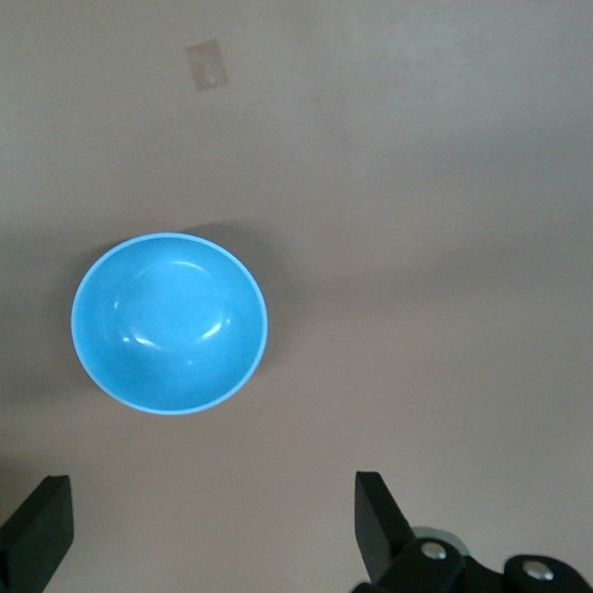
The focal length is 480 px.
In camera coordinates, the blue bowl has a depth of 373 mm.
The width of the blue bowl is 135 mm.
